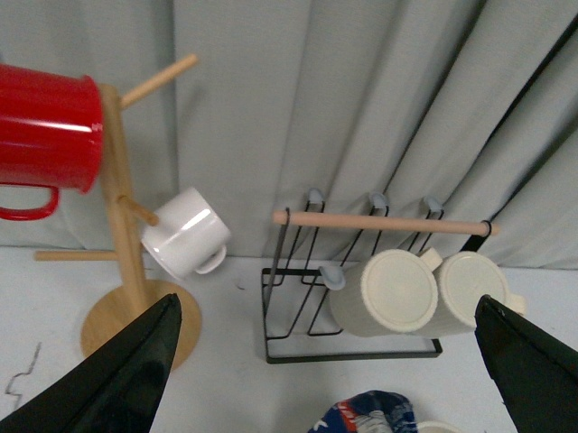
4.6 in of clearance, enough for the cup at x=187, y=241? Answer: Yep
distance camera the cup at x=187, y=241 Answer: 12.7 in
